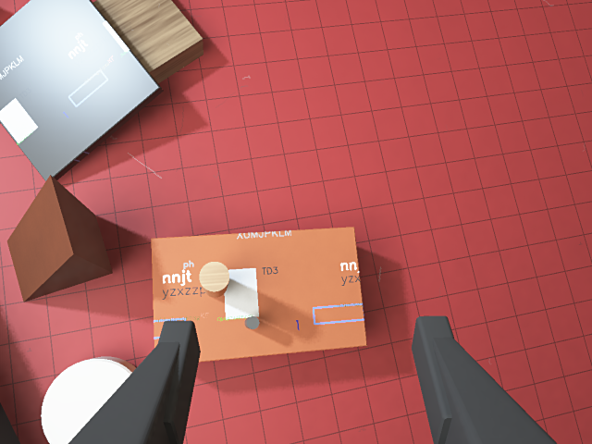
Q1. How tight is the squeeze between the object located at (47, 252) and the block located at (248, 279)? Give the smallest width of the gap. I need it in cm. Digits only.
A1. 3

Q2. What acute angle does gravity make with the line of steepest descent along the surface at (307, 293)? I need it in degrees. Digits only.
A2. 90

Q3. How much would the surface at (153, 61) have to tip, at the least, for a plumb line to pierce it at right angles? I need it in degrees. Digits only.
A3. 0

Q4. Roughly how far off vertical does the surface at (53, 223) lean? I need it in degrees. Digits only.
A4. 31

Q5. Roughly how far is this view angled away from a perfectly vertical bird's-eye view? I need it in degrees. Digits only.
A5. 14

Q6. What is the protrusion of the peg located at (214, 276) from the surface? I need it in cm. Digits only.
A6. 5

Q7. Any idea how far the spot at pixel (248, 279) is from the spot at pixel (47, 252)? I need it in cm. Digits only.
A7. 11

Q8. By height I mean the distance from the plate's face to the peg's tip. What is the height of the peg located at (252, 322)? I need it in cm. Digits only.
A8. 2

